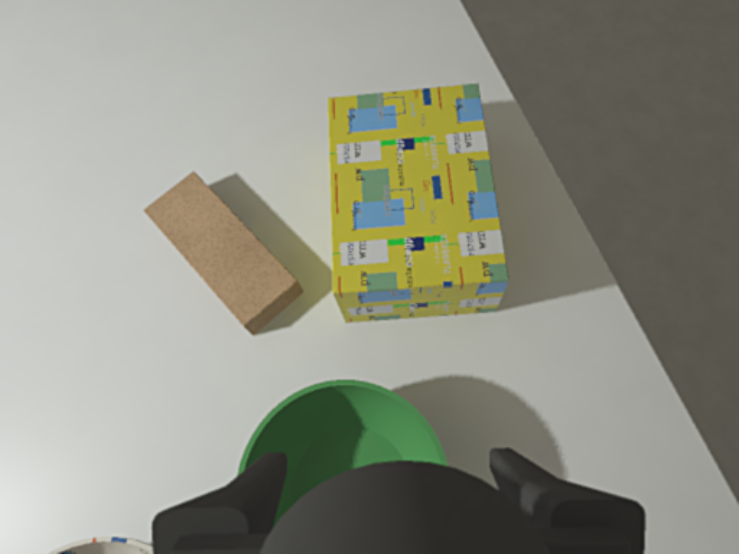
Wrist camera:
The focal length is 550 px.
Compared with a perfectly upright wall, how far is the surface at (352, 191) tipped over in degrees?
90
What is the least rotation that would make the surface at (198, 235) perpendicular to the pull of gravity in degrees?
0
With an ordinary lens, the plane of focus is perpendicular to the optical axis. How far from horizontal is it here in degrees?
22
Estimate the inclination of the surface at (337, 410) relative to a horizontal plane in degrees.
58
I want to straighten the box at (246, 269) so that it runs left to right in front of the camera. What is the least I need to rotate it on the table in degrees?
47
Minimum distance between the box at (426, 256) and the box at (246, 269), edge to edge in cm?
3.4
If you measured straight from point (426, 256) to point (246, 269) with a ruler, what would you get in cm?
15.2
